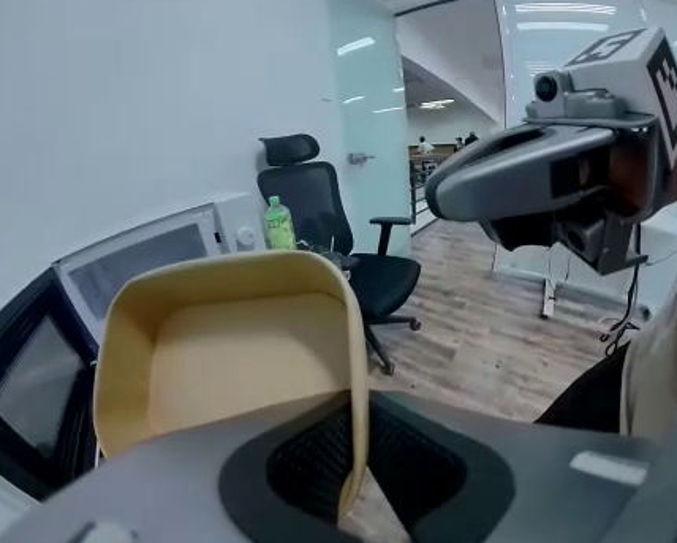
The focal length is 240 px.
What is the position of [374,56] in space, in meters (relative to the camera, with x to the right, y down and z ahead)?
(0.241, -1.724, 1.523)

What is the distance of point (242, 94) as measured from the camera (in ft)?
3.29

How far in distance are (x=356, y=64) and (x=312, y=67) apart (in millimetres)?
439

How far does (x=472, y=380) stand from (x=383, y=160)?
1.72 m

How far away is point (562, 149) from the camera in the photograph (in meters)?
0.08

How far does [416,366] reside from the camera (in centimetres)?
115.4

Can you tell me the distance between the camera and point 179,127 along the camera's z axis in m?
0.85

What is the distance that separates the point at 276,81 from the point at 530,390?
206.8cm

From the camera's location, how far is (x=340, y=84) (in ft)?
4.56

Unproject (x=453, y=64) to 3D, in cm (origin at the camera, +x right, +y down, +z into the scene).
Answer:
(178.2, -344.4, 293.2)

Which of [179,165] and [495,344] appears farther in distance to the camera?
[495,344]

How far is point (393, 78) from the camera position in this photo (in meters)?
1.74

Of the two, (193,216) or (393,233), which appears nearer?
(193,216)

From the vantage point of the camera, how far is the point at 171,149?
85.5 centimetres

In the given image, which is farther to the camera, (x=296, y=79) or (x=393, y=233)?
(x=393, y=233)

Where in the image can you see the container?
(231, 349)

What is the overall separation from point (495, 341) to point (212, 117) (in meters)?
1.89

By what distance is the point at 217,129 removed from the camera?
38.30 inches
